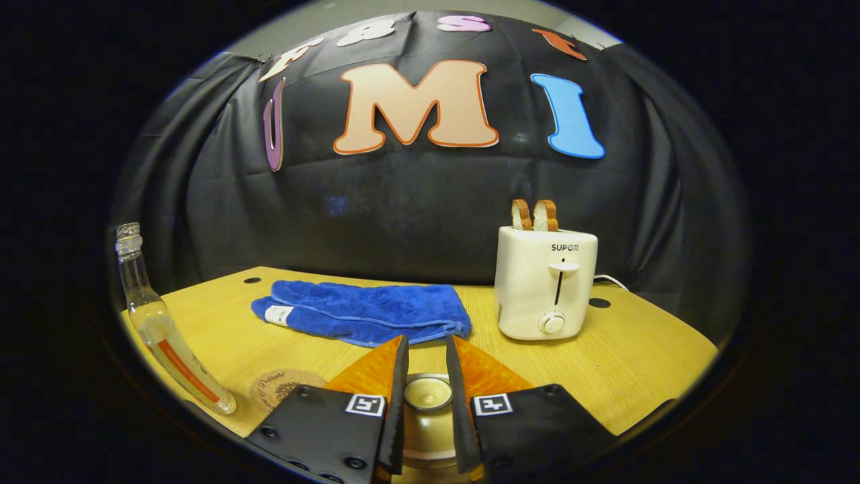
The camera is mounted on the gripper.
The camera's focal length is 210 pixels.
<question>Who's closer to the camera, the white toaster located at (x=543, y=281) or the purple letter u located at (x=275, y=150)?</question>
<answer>The white toaster.</answer>
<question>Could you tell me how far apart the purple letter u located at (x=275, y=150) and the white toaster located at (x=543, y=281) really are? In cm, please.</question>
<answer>68.5 cm.</answer>
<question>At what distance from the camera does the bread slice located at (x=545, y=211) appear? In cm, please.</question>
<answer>31.0 cm.</answer>
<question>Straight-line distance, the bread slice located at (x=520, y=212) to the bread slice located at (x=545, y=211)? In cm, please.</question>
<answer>5.0 cm.</answer>
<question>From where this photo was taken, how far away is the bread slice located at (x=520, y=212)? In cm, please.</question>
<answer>30.5 cm.</answer>
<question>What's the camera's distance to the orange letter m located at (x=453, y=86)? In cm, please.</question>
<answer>35.8 cm.</answer>
